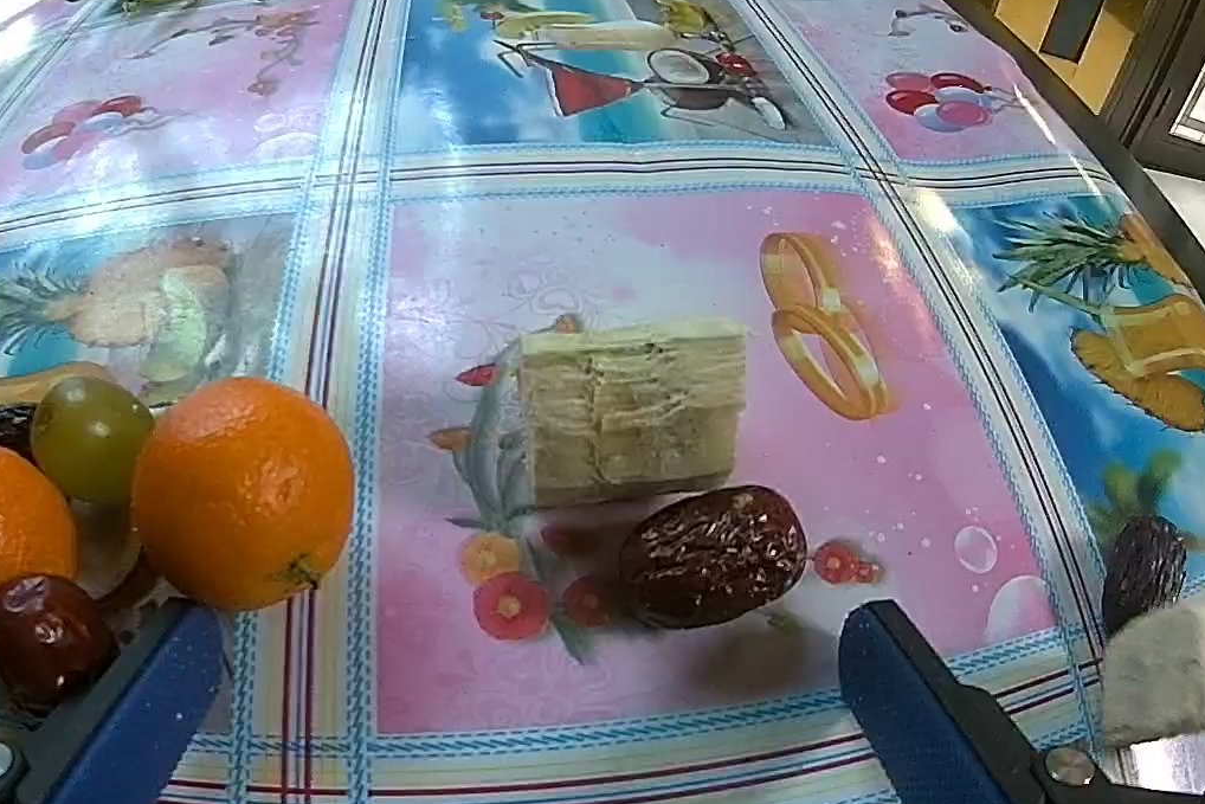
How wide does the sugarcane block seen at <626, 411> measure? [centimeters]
That'd be about 3.4 centimeters.
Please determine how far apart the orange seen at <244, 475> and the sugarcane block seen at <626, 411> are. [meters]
About 0.056 meters.
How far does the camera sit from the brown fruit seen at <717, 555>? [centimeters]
About 10.6 centimeters from the camera.
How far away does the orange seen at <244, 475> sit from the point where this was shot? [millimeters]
95 millimeters or so.
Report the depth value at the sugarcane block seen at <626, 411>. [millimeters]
Roughly 108 millimeters.
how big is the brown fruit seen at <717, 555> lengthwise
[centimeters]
Somewhere around 2.9 centimeters.
